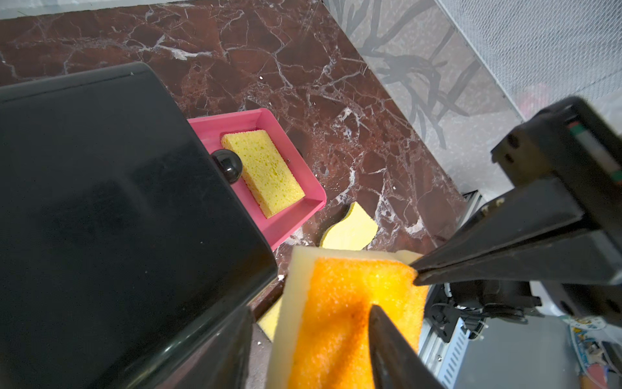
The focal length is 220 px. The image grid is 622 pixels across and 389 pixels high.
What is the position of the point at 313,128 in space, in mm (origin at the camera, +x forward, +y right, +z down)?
(453, 8, -126)

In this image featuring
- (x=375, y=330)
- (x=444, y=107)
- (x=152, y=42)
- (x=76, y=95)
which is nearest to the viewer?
(x=375, y=330)

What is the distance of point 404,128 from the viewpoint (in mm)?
585

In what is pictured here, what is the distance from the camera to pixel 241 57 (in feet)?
1.409

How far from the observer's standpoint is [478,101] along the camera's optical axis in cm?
54.1

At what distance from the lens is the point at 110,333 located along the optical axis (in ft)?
0.358

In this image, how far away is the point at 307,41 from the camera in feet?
1.727

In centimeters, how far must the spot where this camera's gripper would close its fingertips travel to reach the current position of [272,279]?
6.5

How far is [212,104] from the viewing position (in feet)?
1.225

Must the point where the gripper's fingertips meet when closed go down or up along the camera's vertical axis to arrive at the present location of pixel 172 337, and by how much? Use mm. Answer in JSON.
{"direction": "down", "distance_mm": 23}

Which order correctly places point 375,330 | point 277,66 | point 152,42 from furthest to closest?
point 277,66, point 152,42, point 375,330

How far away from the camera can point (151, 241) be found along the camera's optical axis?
0.128 m

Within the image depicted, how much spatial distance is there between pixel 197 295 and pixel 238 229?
4.3 cm

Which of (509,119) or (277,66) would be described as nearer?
(277,66)

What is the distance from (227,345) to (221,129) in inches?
10.98

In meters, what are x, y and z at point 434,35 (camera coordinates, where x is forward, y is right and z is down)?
(0.536, 0.309, -0.364)

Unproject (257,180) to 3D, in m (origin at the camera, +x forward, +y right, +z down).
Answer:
(0.295, -0.070, -0.017)

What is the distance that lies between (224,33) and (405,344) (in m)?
0.534

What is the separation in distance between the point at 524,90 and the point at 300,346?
24.36 inches

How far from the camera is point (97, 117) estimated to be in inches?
5.35

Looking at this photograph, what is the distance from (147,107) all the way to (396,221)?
1.481ft

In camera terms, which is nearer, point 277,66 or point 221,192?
point 221,192

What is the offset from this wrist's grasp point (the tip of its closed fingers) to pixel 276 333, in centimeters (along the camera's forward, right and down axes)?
(-0.8, -1.3, 0.2)

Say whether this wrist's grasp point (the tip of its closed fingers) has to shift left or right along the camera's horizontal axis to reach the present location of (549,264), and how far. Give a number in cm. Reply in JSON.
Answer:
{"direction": "right", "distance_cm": 10.6}

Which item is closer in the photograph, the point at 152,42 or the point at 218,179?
the point at 218,179

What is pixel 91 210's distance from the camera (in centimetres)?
12.0

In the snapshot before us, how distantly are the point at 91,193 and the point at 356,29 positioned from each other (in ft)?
2.453
